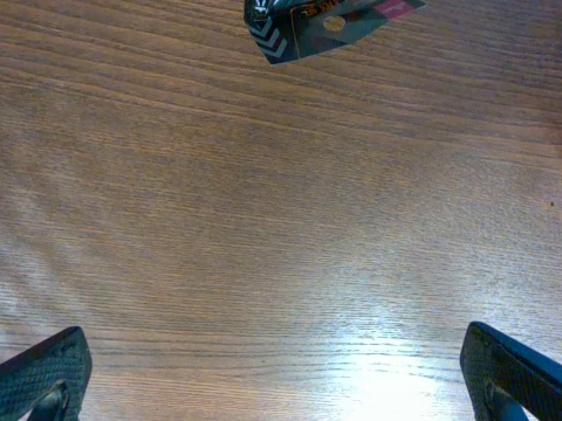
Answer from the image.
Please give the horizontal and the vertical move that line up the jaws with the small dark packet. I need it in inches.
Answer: right 0.4, up 2.8
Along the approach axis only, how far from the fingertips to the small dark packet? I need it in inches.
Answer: 4.7
